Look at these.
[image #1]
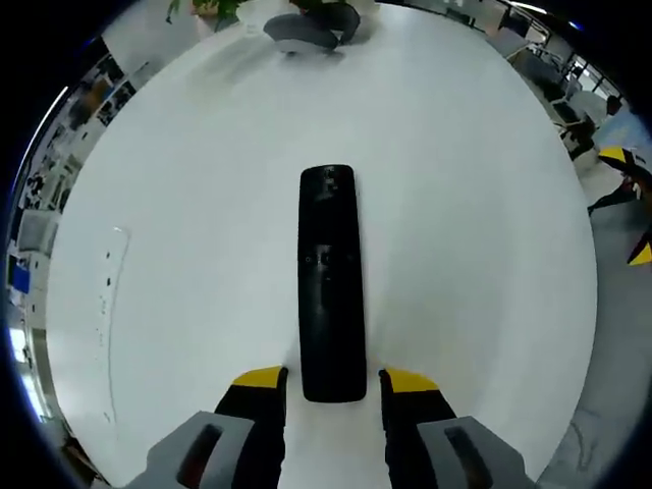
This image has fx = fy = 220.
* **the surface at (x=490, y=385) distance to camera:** 0.120 m.
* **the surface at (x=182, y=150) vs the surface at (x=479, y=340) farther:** The surface at (x=182, y=150).
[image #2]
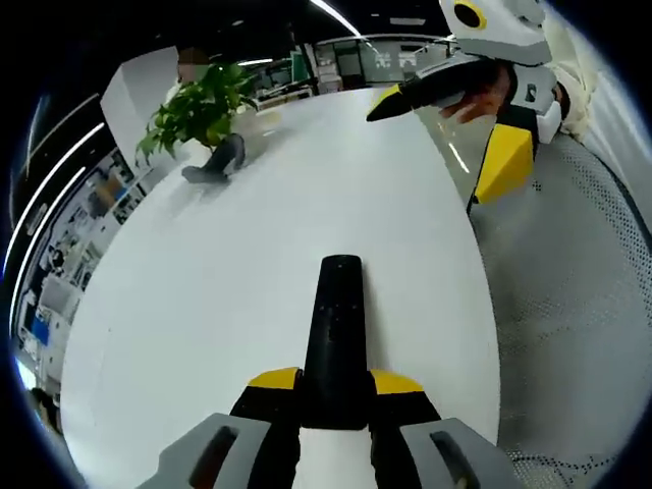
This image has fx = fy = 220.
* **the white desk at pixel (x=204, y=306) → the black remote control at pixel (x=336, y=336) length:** 0.189 m.
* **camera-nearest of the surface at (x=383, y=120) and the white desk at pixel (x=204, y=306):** The white desk at pixel (x=204, y=306).
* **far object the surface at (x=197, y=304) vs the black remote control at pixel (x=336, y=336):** The surface at (x=197, y=304).
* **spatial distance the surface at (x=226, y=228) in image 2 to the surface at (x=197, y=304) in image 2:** 0.132 m.
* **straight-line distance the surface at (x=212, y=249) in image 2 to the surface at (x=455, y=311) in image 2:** 0.318 m.
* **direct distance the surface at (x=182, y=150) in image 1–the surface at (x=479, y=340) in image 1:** 0.342 m.
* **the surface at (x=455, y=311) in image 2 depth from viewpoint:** 0.164 m.
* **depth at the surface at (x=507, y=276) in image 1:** 0.139 m.
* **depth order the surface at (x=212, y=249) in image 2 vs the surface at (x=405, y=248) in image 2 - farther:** The surface at (x=212, y=249) in image 2.
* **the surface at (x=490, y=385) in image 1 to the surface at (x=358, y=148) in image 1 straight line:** 0.228 m.
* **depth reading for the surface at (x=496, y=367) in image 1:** 0.123 m.
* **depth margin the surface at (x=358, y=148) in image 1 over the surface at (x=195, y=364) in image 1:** 0.036 m.
